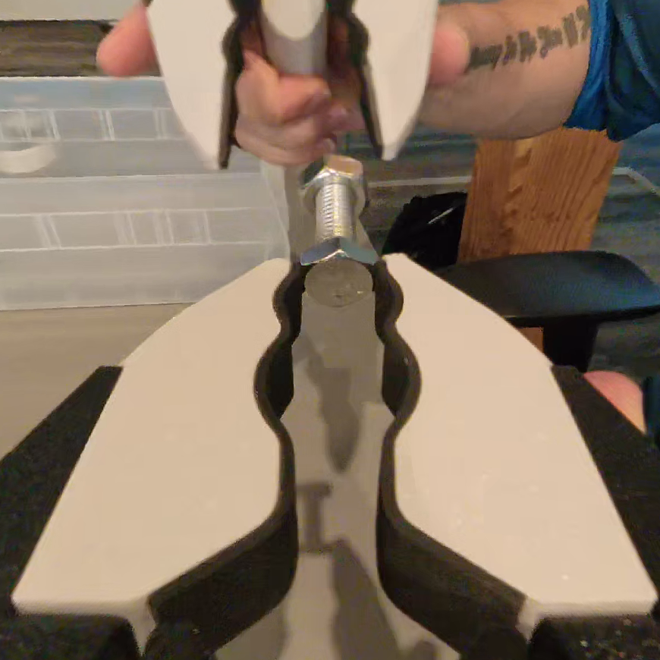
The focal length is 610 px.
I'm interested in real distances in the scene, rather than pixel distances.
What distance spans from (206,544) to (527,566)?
35 mm

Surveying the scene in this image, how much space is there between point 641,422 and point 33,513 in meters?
0.52

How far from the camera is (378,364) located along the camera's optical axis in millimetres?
386

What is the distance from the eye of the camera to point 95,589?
6.5 centimetres

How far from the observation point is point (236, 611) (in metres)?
0.07

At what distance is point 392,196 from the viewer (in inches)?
91.40

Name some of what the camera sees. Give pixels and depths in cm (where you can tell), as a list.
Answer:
- black chair seat (554,284): 53.7 cm
- silver bolt (329,216): 14.3 cm
- clear plastic bin (26,205)

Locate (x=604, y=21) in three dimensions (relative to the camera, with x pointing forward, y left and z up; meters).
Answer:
(0.415, -0.193, 0.216)

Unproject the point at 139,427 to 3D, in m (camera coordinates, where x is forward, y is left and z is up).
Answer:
(0.084, 0.026, -0.013)

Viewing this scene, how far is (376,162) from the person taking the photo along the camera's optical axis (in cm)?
263.0

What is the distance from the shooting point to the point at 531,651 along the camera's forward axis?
63 millimetres

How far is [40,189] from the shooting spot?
357mm

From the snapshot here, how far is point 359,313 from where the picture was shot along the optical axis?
16.77 inches
